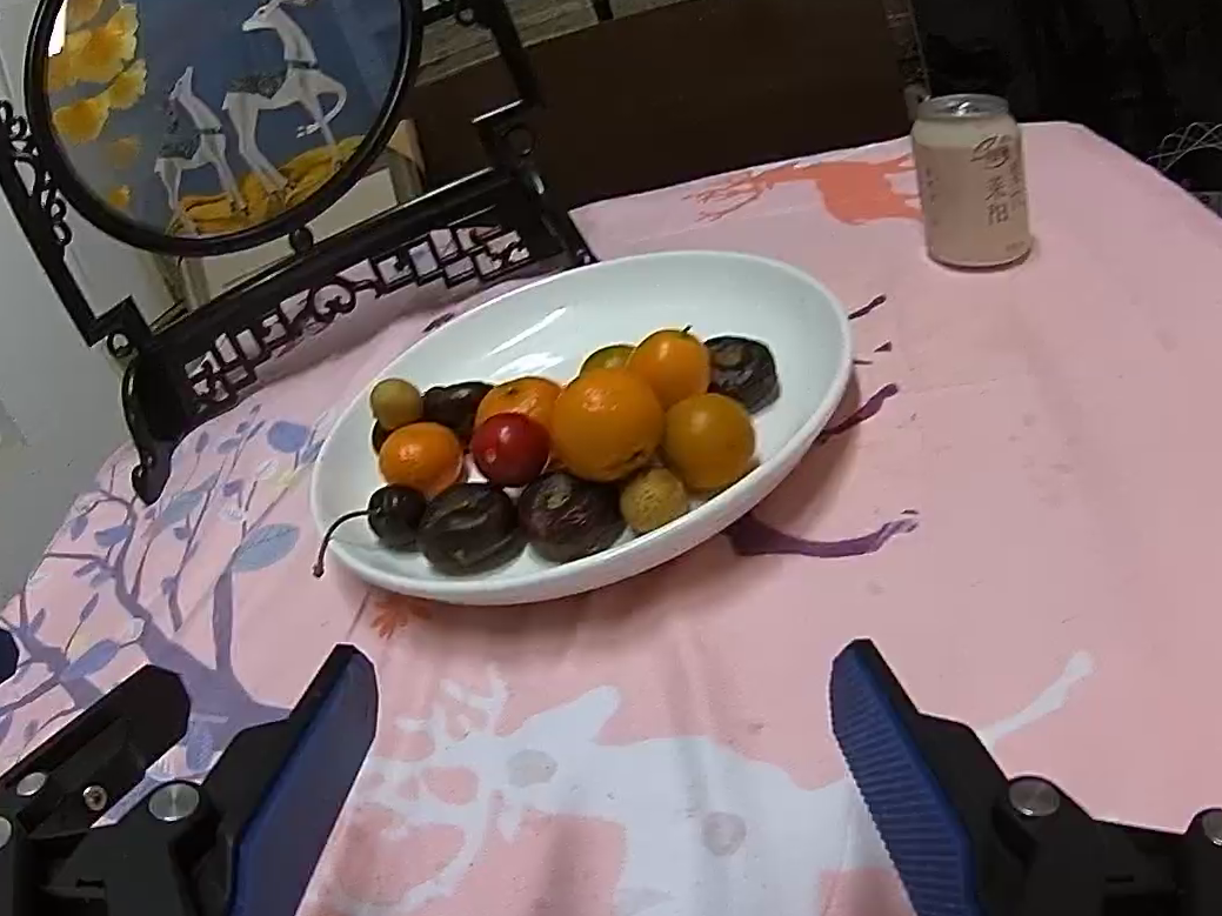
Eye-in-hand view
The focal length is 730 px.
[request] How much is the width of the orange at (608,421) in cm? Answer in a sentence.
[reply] The real width of the orange at (608,421) is roughly 3.9 cm.
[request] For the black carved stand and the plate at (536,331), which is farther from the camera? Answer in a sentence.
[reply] Seen from the camera, of the black carved stand and the plate at (536,331) the further one is the black carved stand.
